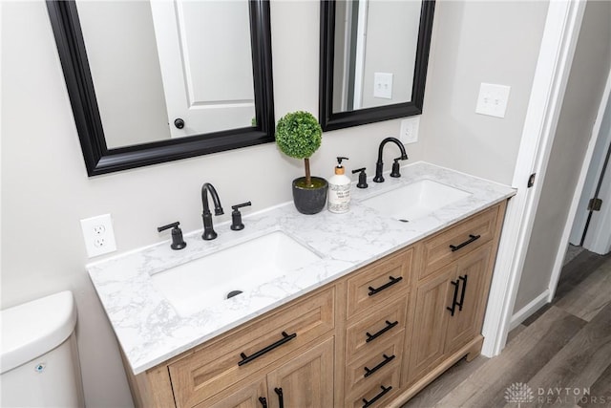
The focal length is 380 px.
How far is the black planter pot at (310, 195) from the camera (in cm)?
137.7
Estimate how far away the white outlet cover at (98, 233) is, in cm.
111.1
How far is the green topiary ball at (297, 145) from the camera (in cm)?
126.5
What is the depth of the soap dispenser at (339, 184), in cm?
139.5
